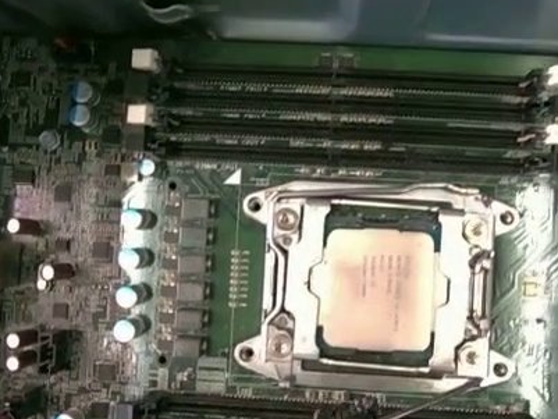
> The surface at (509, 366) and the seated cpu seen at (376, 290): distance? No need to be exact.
6 cm
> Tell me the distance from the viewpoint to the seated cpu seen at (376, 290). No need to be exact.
20 cm
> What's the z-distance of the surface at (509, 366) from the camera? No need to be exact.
20 cm
